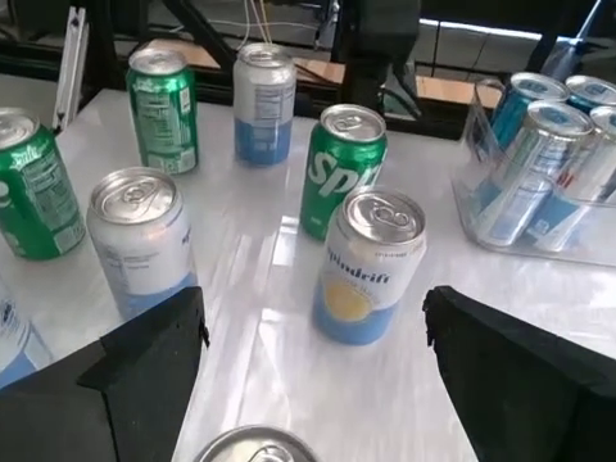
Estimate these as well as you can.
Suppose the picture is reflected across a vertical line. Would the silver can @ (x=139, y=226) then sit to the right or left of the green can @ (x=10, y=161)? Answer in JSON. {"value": "left"}
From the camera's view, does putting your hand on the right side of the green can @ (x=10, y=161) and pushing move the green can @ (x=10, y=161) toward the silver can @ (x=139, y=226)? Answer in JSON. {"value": "no"}
